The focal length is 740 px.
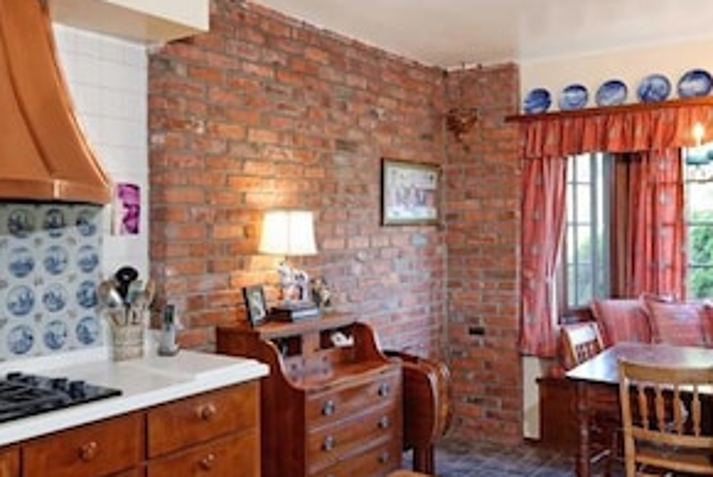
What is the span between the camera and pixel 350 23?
3965mm

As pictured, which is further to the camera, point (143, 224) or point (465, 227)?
point (465, 227)

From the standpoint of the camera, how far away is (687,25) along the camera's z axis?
416 cm

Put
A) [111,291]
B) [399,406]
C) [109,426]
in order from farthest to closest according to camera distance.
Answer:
[399,406] → [111,291] → [109,426]

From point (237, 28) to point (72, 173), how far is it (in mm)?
1535

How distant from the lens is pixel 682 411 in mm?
3105

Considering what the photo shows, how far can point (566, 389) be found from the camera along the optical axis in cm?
475

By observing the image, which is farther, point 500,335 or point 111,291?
point 500,335

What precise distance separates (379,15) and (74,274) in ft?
6.70

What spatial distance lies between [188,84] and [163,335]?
109 cm

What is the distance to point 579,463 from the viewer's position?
364 centimetres

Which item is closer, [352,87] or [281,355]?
[281,355]

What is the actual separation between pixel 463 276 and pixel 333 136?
1557 millimetres

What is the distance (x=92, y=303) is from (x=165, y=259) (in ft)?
1.21

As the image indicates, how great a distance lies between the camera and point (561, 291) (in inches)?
197

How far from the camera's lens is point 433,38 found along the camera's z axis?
4.32 meters

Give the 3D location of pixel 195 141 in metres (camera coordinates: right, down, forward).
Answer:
(-0.71, -0.43, 3.22)

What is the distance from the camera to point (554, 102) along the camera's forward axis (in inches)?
191

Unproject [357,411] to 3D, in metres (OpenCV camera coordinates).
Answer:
(0.00, 0.78, 3.36)

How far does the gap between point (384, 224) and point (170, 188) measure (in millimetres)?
1701

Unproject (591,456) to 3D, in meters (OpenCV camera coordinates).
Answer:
(1.24, 1.15, 3.99)

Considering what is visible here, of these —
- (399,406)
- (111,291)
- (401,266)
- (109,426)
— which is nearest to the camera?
(109,426)

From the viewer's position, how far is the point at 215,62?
3321 mm
